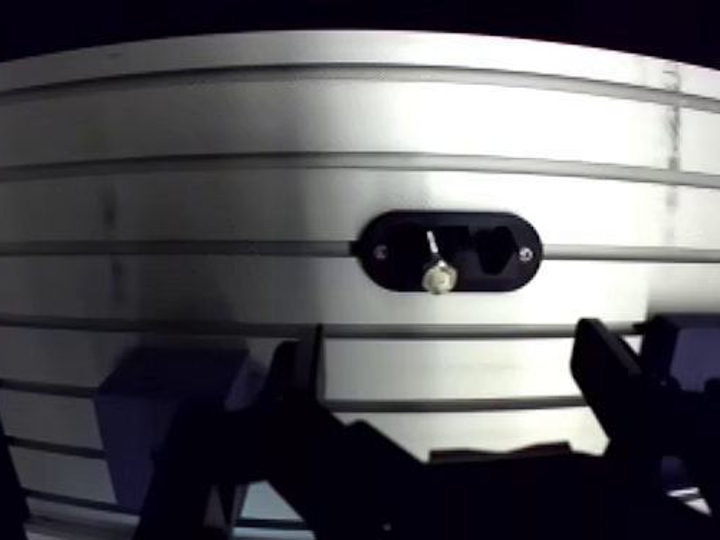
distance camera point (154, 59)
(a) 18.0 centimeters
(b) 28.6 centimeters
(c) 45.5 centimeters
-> b
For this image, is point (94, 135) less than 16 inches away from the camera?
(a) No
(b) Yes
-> b
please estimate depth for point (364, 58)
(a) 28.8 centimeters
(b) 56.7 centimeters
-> a
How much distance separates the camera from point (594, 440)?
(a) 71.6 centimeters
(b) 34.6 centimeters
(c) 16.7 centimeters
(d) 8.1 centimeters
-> b
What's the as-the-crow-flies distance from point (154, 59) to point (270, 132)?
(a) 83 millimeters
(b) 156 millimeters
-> a
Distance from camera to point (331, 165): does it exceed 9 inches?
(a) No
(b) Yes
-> b
